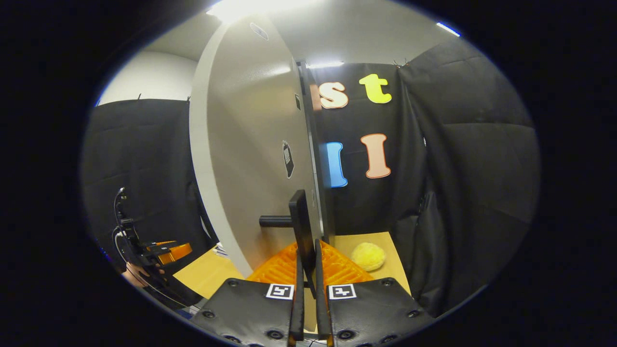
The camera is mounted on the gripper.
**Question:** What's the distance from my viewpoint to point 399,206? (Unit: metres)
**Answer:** Somewhere near 0.939 m.

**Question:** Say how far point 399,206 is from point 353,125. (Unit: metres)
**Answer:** Estimated: 0.710 m.

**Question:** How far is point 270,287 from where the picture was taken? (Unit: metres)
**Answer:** Roughly 0.063 m.

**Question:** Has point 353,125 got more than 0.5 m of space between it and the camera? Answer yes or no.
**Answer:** Yes.

